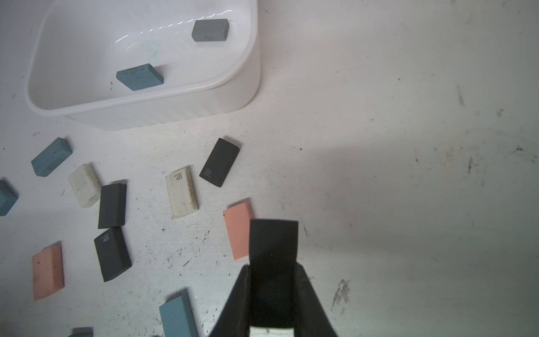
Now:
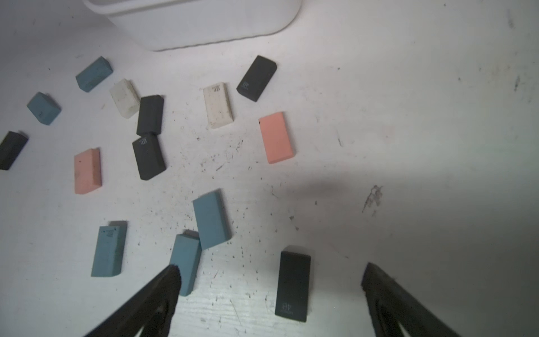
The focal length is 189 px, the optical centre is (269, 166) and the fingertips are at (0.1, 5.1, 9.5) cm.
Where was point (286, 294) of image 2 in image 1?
out of view
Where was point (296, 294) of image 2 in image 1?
out of view
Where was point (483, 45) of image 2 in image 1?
[437, 123]
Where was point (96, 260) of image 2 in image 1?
out of view
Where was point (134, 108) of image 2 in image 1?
[94, 197]
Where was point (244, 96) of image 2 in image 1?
[208, 181]
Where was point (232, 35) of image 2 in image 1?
[191, 116]
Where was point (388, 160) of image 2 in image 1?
[353, 251]
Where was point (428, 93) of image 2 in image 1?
[389, 176]
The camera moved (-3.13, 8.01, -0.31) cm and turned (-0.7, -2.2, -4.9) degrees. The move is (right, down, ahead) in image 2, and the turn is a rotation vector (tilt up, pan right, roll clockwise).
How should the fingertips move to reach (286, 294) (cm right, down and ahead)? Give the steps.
Same point in image 1: out of view, so can't triangulate
Depth ≈ 15.2 cm
Right of the camera ≈ 1.3 cm
Down from the camera ≈ 9.6 cm
From the fingertips = (right, down, depth) − fingertips = (1.3, 9.6, 15.2) − (0.1, 5.1, 9.5) = (1.2, 4.5, 5.7) cm
Between the fingers? no
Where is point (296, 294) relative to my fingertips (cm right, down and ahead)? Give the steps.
Same point in image 1: out of view, so can't triangulate
Depth ≈ 15.0 cm
Right of the camera ≈ 2.1 cm
Down from the camera ≈ 9.5 cm
From the fingertips = (right, down, depth) − fingertips = (2.1, 9.5, 15.0) − (0.1, 5.1, 9.5) = (2.0, 4.4, 5.5) cm
Between the fingers? no
